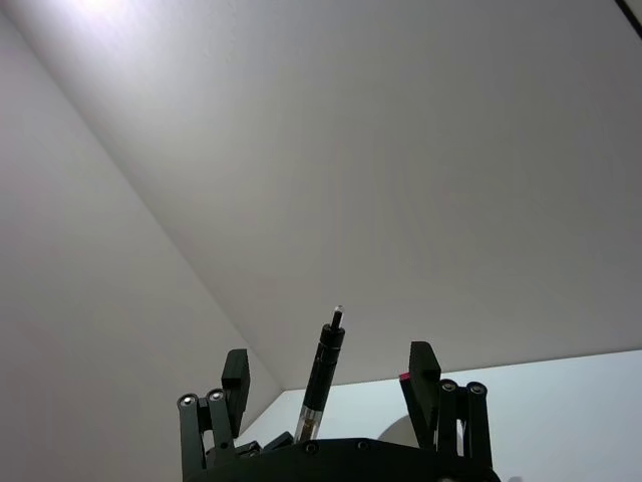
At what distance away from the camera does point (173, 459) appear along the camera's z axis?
83.7 centimetres

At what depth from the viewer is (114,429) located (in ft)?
2.571

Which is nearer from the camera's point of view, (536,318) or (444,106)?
(444,106)

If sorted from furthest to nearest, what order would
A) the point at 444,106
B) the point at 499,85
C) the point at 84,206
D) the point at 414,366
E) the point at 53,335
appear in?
the point at 84,206
the point at 53,335
the point at 444,106
the point at 499,85
the point at 414,366

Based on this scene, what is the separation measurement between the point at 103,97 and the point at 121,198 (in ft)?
0.734

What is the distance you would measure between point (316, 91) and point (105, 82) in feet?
1.842

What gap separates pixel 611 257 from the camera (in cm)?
37.7

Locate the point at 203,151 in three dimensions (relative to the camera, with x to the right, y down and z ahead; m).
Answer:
(-0.212, -0.165, 0.722)

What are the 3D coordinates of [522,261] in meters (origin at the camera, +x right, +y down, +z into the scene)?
(0.227, 0.023, 0.439)

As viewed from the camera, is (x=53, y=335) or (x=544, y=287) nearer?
(x=544, y=287)

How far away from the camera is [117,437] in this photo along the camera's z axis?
782 mm

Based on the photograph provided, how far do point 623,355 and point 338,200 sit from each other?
14.98 inches

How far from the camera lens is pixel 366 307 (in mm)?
657

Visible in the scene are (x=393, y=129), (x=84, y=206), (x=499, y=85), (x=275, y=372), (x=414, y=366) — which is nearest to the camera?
(x=414, y=366)

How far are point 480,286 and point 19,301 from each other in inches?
31.83

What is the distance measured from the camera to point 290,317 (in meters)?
0.832

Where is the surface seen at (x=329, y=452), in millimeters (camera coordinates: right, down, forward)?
(3, 59, 111)

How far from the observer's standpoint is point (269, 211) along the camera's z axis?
27.23 inches

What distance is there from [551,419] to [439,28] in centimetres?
40.8

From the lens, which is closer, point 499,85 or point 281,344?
point 499,85

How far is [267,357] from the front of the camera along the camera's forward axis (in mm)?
1015

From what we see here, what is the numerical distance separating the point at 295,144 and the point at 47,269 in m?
0.589

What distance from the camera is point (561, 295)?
1.409 ft
